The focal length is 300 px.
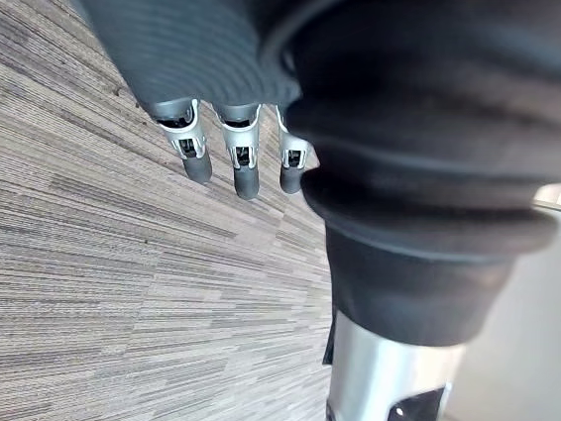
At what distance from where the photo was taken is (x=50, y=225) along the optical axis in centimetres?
54.2

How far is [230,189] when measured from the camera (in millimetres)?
842

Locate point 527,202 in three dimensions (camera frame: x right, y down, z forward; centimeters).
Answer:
(5.8, -0.2, 7.1)

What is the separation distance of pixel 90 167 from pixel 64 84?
138mm

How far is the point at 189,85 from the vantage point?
0.095m

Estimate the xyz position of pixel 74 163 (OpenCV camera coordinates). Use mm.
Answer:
(-362, -81, 544)

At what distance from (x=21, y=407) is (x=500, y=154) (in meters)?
0.877

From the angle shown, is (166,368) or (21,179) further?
(166,368)

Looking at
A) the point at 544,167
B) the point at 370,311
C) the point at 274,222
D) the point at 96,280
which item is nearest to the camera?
the point at 544,167

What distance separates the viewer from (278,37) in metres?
0.072

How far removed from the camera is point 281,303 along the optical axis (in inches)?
50.85

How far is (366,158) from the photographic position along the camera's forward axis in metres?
0.068

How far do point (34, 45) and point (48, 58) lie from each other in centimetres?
2.2

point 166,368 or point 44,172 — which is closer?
point 44,172

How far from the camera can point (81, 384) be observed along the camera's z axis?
26.60 inches

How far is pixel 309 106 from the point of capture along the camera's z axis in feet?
0.242

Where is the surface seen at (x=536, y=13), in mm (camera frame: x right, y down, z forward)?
(41, -32, 49)

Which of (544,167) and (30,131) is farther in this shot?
(30,131)

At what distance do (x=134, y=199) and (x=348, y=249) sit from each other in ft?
2.128

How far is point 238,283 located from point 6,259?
615mm

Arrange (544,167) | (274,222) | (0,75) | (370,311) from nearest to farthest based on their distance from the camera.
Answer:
(544,167), (370,311), (0,75), (274,222)

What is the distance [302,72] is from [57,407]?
0.893 meters

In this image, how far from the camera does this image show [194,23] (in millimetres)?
74
